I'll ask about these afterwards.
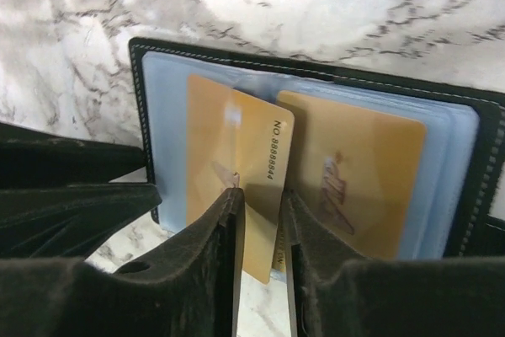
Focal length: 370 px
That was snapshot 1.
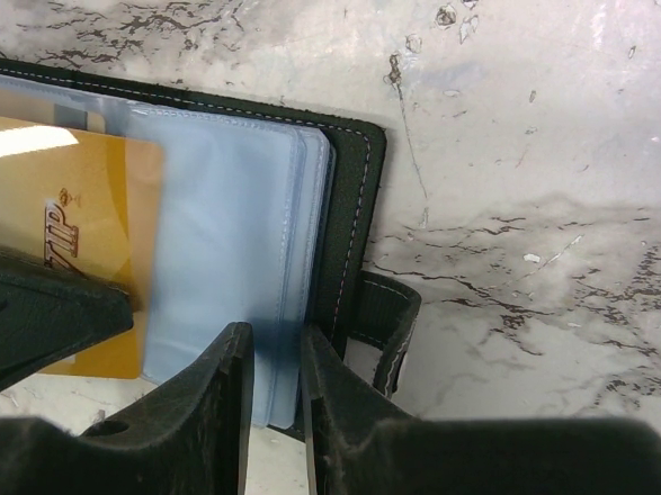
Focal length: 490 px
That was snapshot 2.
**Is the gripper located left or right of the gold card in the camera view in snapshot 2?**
right

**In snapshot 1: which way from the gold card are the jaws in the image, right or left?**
left

